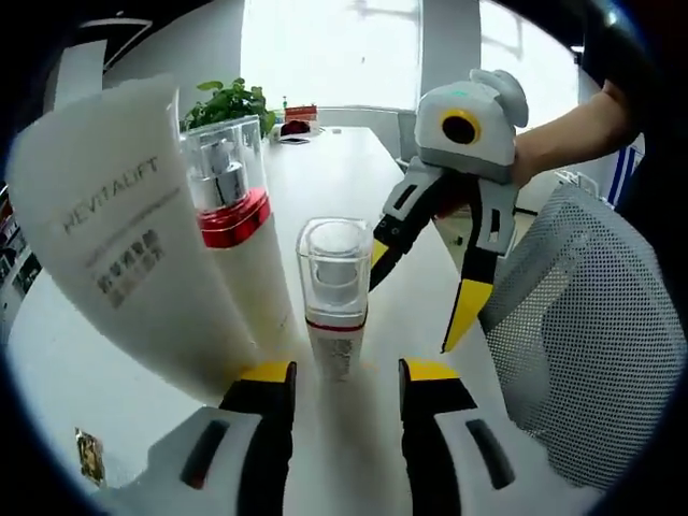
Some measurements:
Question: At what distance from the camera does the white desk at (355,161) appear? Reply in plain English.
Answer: The z-distance from the camera to the white desk at (355,161) is 62.8 centimetres.

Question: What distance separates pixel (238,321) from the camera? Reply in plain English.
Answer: From the viewpoint of this photo, pixel (238,321) is 9.2 centimetres away.

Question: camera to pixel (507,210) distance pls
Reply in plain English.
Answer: The estimated depth of pixel (507,210) from the camera is 12.9 centimetres.

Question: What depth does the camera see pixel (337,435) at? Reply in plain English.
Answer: Pixel (337,435) appears at a camera distance of 12.0 centimetres.

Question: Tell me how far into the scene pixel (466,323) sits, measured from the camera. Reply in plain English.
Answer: The range from the camera to pixel (466,323) is 11.9 centimetres.

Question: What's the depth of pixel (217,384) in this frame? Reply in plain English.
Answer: As far as I can tell, pixel (217,384) is 7.3 centimetres from the camera.

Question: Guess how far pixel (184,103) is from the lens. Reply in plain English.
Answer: The depth of pixel (184,103) is 153.1 centimetres.

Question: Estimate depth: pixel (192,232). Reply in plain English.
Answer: The estimated depth of pixel (192,232) from the camera is 6.1 centimetres.

